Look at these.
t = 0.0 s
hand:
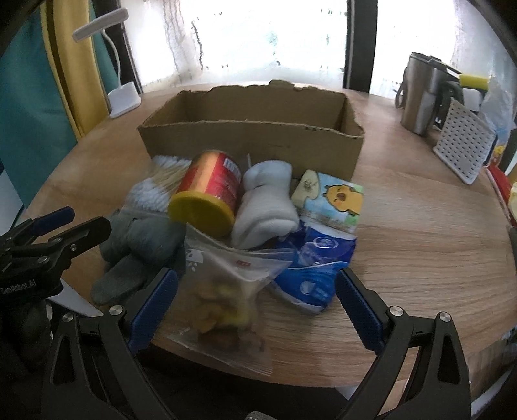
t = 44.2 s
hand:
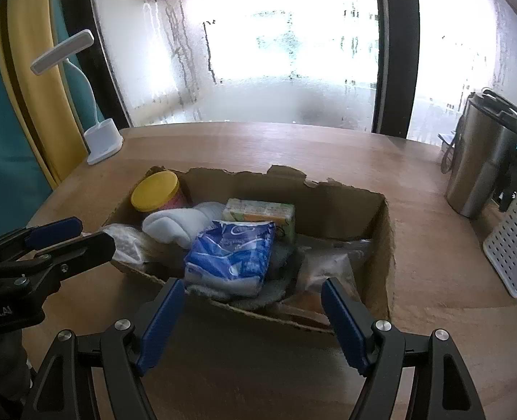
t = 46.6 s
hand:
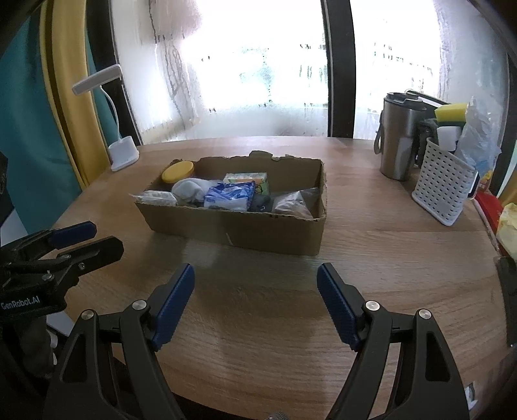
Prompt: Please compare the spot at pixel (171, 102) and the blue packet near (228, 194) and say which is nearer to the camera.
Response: That's the blue packet near (228, 194).

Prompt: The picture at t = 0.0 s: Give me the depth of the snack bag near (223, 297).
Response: Roughly 113 mm from the viewpoint.

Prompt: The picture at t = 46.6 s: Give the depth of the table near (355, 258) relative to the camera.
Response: The depth is 220 mm.

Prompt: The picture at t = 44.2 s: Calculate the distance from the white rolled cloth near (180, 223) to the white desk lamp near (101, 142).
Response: I'd say 460 mm.

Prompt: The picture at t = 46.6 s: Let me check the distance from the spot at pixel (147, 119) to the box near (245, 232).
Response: The distance is about 712 mm.

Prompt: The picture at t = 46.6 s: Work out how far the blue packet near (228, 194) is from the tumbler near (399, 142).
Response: Looks like 314 mm.

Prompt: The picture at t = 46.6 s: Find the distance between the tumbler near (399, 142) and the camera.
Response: Its depth is about 276 mm.

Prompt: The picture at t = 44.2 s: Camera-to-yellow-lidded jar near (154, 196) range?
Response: It's roughly 205 mm from the lens.

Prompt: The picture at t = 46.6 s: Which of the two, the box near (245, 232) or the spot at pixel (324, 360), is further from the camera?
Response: The box near (245, 232), by depth.

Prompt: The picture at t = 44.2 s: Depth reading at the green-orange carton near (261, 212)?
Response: I'd estimate 197 mm.

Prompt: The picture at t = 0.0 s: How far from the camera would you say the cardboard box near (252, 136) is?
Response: It's about 178 mm away.

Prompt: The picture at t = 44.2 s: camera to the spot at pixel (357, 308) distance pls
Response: Maybe 83 mm.

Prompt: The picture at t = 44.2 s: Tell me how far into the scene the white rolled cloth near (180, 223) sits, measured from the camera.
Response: Estimated at 178 mm.

